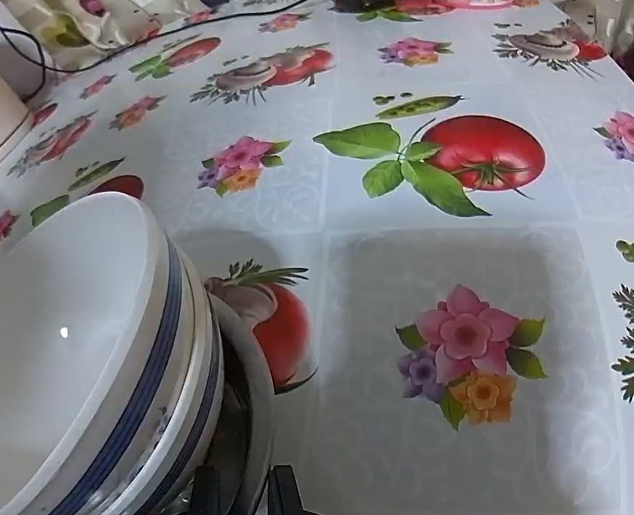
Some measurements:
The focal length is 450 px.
Query: Work out whether the point at 28,464 or the point at 150,158 is the more distant one. Format: JSON
Result: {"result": "point at 150,158"}
Query: distance camera the point at 58,155
Answer in inches. Format: JSON
Result: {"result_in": 15.0}
Query: quick q: the point at 505,182 under 5.9 inches from the cam? Format: JSON
Result: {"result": false}
Query: From the camera, how far is the point at 178,7 (inches)? Format: JSON
Result: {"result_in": 20.9}
Query: Estimate how far from the lens the point at 233,126 is. Answer in inches. Format: JSON
Result: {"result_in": 11.9}
